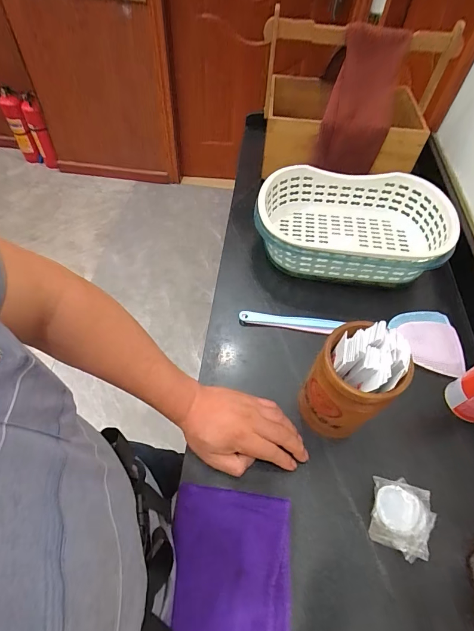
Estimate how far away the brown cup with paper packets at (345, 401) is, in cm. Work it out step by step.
Endpoints: (333, 438), (411, 360)
Real size ≈ 14.3 cm
Size in pixels = √((411 − 333)² + (438 − 360)²) = 110 px
Focal length ≈ 350 px
Depth = focal length × real size ÷ size in pixels = 350 × 14.3 ÷ 110 = 45.5 cm
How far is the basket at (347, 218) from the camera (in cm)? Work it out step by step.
Endpoints: (256, 204), (458, 220)
Real size ≈ 39.9 cm
Size in pixels = √((458 − 256)² + (220 − 204)²) = 203 px
Depth = focal length × real size ÷ size in pixels = 350 × 39.9 ÷ 203 = 68.8 cm
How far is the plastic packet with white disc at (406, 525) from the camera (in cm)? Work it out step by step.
Endpoints: (405, 480), (405, 560)
Real size ≈ 9.9 cm
Size in pixels = 560 − 480 = 80 px
Depth = focal length × real size ÷ size in pixels = 350 × 9.9 ÷ 80 = 43.3 cm
